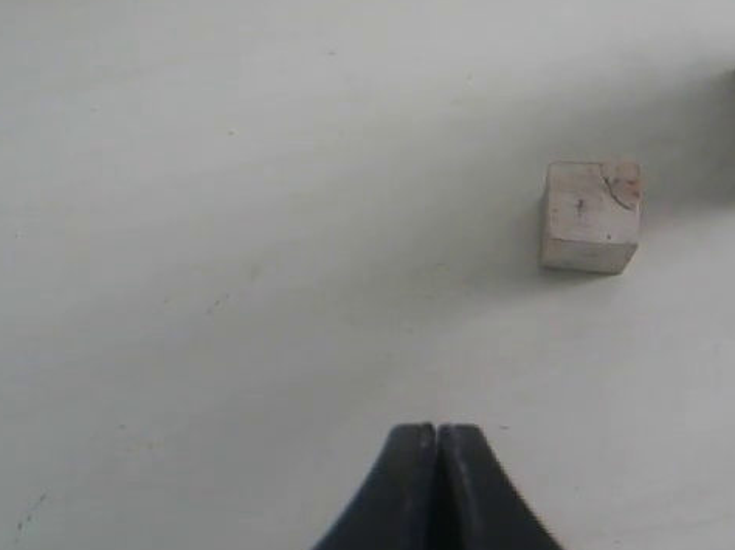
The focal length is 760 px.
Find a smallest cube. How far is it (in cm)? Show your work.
Location: (590, 231)
Opposite edges: (589, 271), (593, 164)
Size in pixels = √((593 - 589)² + (271 - 164)²) = 107 px
True size ≈ 5.0 cm
Depth = focal length · true size / size in pixels = 760 · 5.0 / 107 = 35.5 cm
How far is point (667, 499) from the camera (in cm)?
33.2
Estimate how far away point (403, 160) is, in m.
0.395
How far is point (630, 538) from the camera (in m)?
0.328
